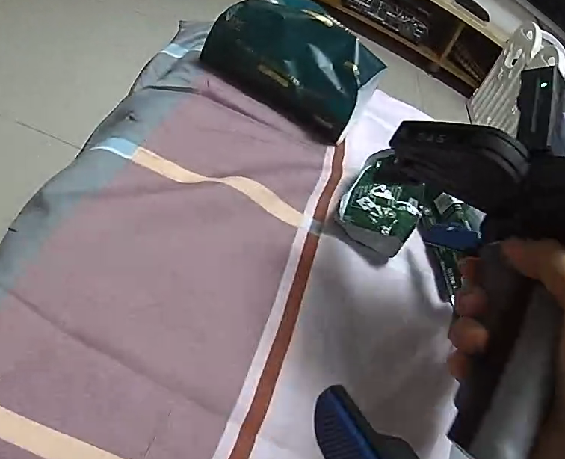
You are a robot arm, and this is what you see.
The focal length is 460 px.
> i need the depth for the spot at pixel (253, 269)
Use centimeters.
~28.8cm.
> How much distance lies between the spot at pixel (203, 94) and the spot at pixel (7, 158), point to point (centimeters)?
~73.6cm.
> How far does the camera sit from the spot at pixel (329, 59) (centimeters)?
~39.8cm.
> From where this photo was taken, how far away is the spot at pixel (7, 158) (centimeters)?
~89.3cm.
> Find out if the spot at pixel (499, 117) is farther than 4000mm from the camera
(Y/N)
N.
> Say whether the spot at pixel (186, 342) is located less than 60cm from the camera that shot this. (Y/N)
Y.
